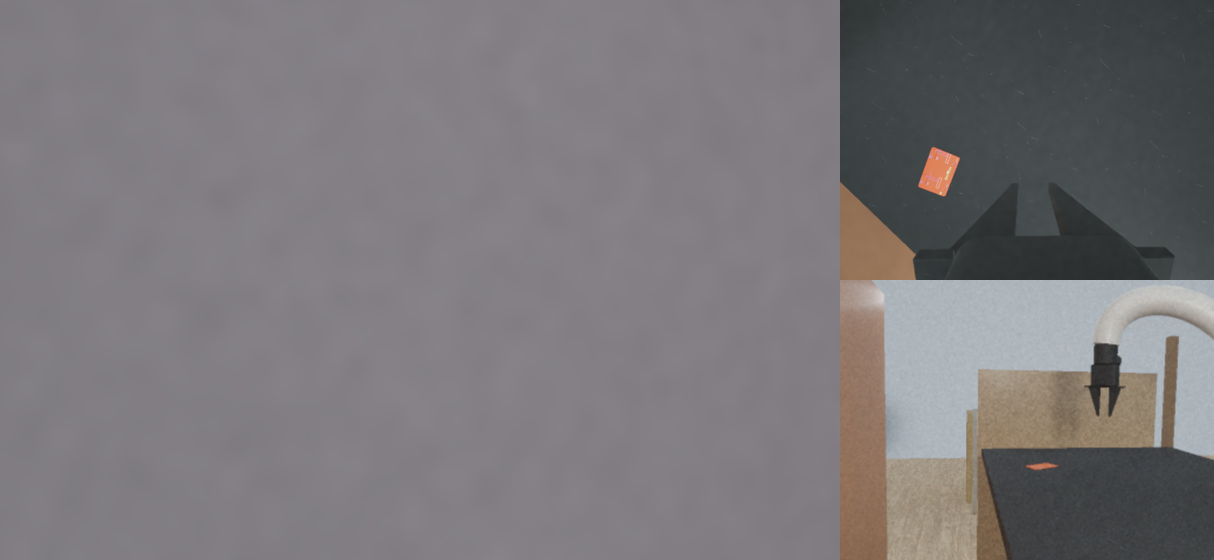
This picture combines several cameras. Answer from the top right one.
Q1. Which of these two is further from the camera: the point at (847, 192), the point at (1031, 153)?
A1. point at (847, 192)

Q2. distance camera the card seen at (938, 172)
(Unit: inches) Just the number.
A2. 12.3

Q3. dist the point at (1031, 153) to the card seen at (938, 172), in inches? Just the number.
A3. 7.0

Q4. How far does the camera sit from the point at (886, 60), in inches? Just the number.
A4. 10.9

Q5. How far into the scene is the point at (1093, 135), counting from the camera, in inches? Just the number.
A5. 12.1

Q6. What's the distance from my viewpoint to the point at (956, 107), in inches? Just the number.
A6. 11.5

Q7. Tell me how far it is between the point at (886, 60) and the point at (1093, 77). (Unit: inches) Just the number.
A7. 14.0

